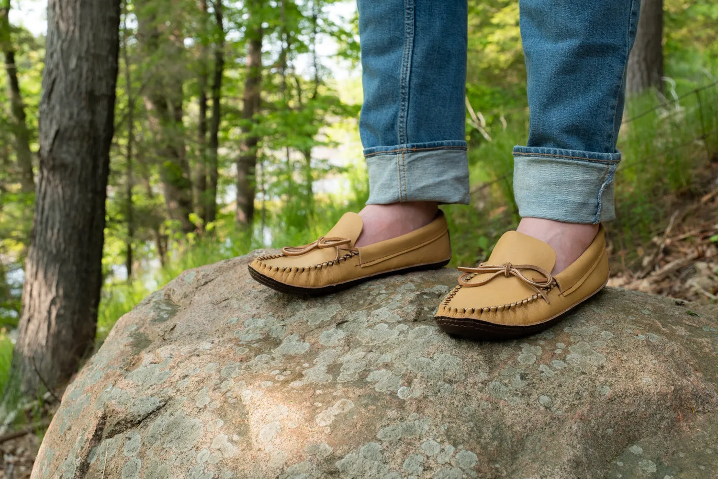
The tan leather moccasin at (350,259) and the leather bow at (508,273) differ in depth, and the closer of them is the leather bow.
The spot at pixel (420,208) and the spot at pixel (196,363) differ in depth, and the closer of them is the spot at pixel (196,363).
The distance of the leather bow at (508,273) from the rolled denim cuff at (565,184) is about 0.143 m.
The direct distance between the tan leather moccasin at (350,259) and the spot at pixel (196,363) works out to 0.266 m.
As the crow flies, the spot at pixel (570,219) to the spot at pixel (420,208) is 0.243 m.
